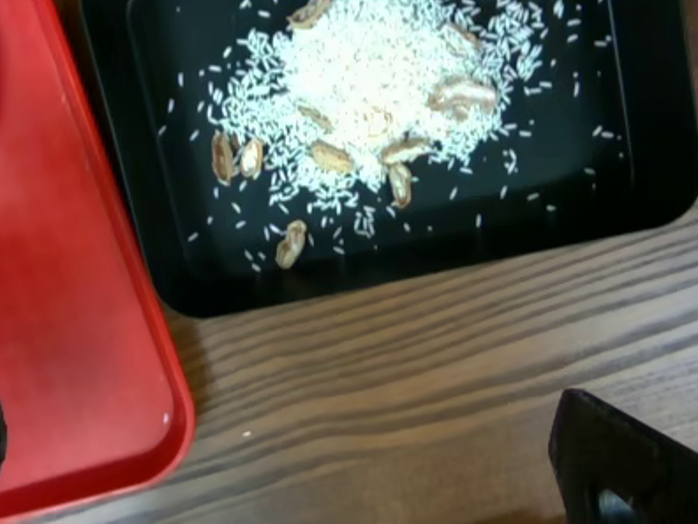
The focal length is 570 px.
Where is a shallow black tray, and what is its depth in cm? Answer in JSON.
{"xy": [608, 179], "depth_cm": 30.3}
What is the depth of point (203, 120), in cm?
31.2
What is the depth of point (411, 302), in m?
0.321
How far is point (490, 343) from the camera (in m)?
0.321
